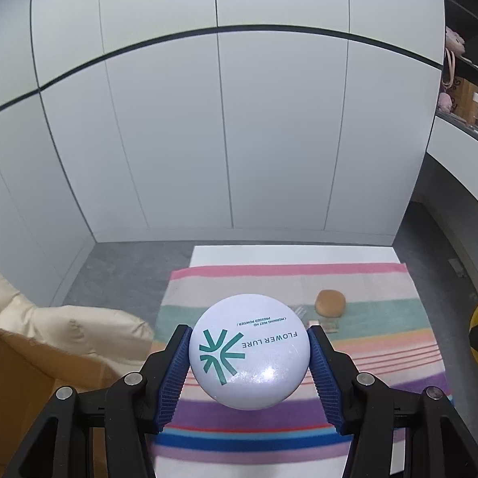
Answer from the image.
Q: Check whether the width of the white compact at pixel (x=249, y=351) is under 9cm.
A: yes
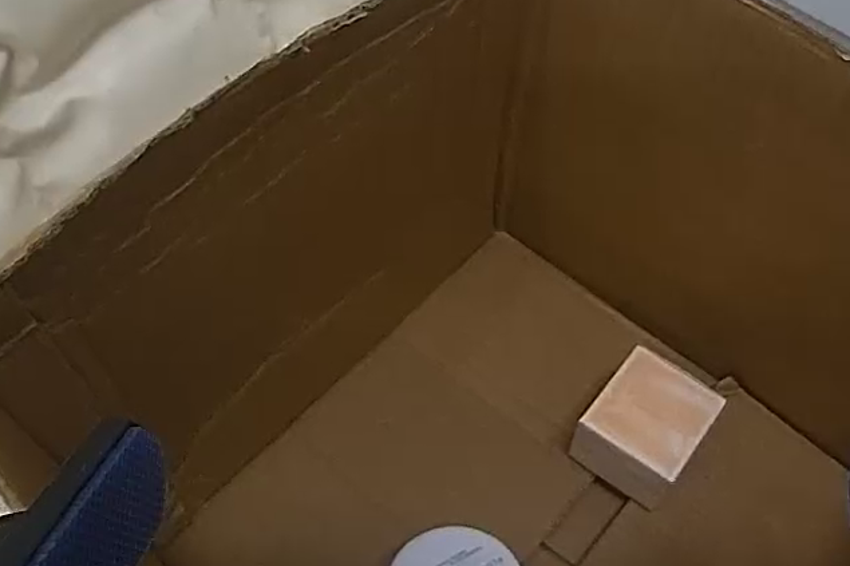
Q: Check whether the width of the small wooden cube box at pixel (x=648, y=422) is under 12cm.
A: yes
